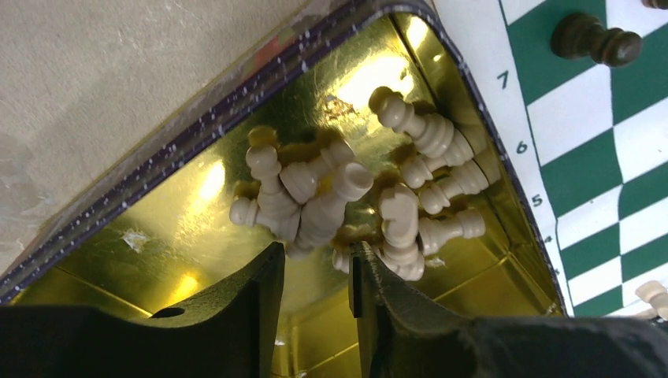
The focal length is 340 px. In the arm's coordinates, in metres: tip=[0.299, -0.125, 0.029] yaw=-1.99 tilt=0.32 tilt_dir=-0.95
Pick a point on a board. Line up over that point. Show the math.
Board: pixel (578, 112)
Going straight down, the gripper lands at: (321, 249)
Error right in the picture: about 0.117 m
Error up in the picture: about 0.052 m
Picture right, in the arm's axes = (cos(yaw), sin(yaw)) = (cos(-1.99), sin(-1.99)) = (-0.407, -0.913)
Picture up, in the arm's axes = (-sin(yaw), cos(yaw)) = (0.913, -0.407)
Move = error right * picture right + error up * picture up = 0.117 * (-0.407, -0.913) + 0.052 * (0.913, -0.407) = (0.000, -0.128) m
Goal = tip + move = (0.299, -0.125) + (0.000, -0.128) = (0.299, -0.253) m
Distance to move = sqrt(0.000^2 + (-0.128)^2) = 0.128 m
Already lined up (within 0.02 m)? 0.128 >= 0.02, so no
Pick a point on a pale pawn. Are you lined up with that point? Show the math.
Pale pawn: pixel (300, 175)
Going straight down, the gripper lands at: (321, 249)
Error right in the picture: about -0.007 m
Error up in the picture: about 0.038 m
Picture right, in the arm's axes = (cos(yaw), sin(yaw)) = (cos(-1.99), sin(-1.99)) = (-0.407, -0.913)
Picture up, in the arm's axes = (-sin(yaw), cos(yaw)) = (0.913, -0.407)
Move = error right * picture right + error up * picture up = -0.007 * (-0.407, -0.913) + 0.038 * (0.913, -0.407) = (0.038, -0.009) m
Goal = tip + move = (0.299, -0.125) + (0.038, -0.009) = (0.337, -0.134) m
Distance to move = sqrt(0.038^2 + (-0.009)^2) = 0.039 m
Lined up (within 0.02 m)? 0.039 >= 0.02, so no
